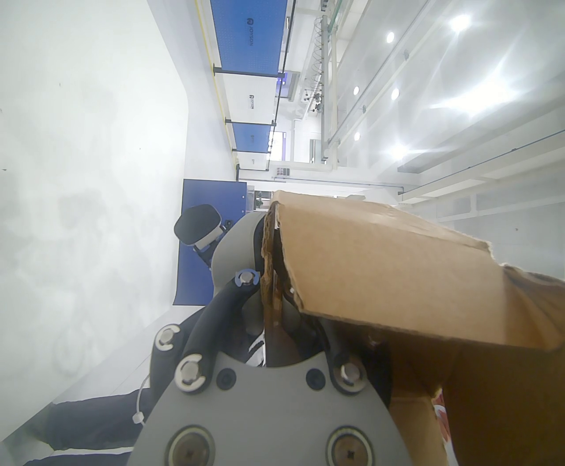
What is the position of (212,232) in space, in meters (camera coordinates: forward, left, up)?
(0.276, 0.081, 0.001)

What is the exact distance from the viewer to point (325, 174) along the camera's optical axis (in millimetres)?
5870

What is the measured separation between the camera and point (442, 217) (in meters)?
4.713

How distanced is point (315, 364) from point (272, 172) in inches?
251.05

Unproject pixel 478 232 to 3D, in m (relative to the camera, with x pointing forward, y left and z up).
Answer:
(3.986, -4.058, 0.007)

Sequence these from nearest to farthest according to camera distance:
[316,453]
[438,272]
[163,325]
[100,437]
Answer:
[316,453]
[438,272]
[100,437]
[163,325]

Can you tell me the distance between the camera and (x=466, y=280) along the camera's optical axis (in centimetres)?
7.8

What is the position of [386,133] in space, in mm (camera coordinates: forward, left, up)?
(4964, -2677, 2396)

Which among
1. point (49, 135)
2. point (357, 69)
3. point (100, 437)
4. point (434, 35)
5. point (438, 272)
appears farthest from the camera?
point (357, 69)

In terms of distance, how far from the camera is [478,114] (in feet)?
10.686

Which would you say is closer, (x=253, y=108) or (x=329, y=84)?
(x=253, y=108)

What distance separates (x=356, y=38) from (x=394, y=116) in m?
2.068

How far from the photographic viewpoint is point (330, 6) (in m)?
4.455

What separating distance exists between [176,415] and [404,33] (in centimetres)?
552.4

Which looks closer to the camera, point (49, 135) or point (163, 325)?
point (49, 135)

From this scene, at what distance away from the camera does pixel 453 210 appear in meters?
4.421

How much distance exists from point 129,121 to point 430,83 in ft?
17.225

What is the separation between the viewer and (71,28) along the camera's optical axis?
0.197 metres

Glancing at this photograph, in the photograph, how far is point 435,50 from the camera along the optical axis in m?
3.349

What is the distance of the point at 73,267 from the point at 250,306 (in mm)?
266

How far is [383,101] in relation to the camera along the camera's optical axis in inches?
183.55

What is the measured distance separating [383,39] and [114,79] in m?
5.879

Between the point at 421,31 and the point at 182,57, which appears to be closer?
the point at 182,57
